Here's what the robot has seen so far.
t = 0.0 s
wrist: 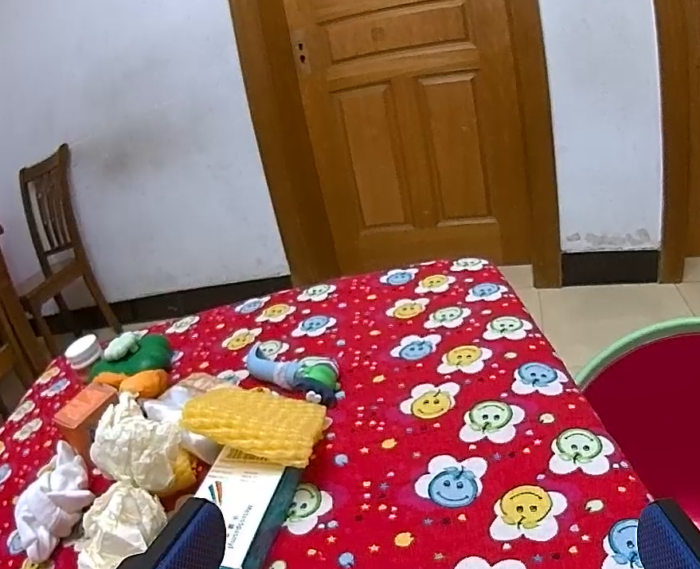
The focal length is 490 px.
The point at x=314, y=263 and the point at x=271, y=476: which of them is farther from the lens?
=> point at x=314, y=263
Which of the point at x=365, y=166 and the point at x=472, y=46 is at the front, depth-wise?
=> point at x=472, y=46
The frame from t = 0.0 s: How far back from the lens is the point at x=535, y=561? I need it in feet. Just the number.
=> 0.6
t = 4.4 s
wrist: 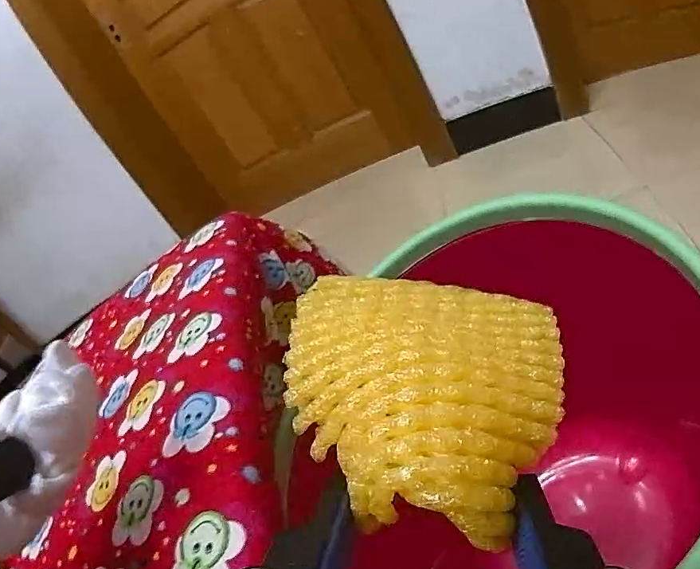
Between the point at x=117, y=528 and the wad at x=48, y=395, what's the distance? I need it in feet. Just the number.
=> 0.3
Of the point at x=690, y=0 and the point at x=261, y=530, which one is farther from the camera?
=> point at x=690, y=0
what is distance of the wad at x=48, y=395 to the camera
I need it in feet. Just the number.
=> 0.5
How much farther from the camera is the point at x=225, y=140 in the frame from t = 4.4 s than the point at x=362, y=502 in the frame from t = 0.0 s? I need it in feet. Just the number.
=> 4.8
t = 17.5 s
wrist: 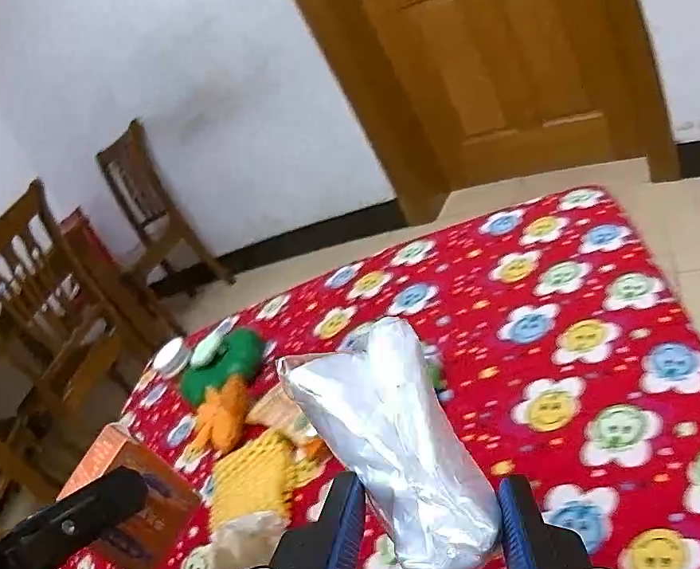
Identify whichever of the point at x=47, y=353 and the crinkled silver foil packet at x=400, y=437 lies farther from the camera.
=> point at x=47, y=353
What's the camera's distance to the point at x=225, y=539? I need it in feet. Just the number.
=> 0.7
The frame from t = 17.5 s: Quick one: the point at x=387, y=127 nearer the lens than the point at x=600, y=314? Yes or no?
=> no
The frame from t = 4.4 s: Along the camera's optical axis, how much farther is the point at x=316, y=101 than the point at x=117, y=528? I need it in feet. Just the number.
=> 4.6
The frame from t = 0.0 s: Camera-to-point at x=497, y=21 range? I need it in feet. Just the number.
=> 4.8
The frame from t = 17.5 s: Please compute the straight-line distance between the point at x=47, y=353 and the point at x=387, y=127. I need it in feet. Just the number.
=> 4.3
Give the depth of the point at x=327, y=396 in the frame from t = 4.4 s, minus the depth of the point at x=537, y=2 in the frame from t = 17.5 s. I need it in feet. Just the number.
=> -3.9
